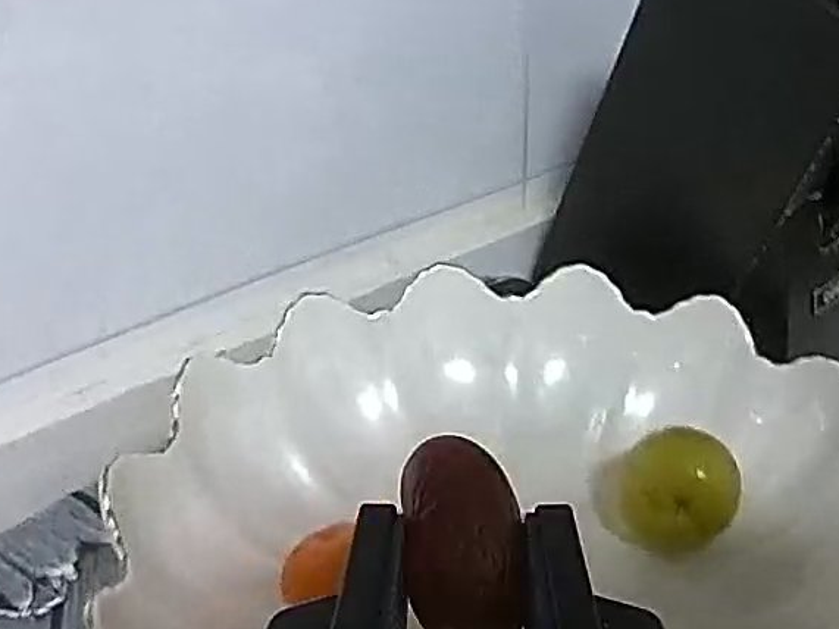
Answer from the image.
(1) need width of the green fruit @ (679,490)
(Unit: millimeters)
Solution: 53mm or so.
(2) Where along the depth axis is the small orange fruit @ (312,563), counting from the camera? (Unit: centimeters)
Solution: Somewhere near 29.1cm.
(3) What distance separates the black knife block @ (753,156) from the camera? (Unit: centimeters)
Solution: 35.4cm, roughly.
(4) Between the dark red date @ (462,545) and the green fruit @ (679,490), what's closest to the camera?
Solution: The dark red date is nearer.
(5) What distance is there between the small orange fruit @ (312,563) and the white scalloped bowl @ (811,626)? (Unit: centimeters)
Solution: Close to 17.7cm.
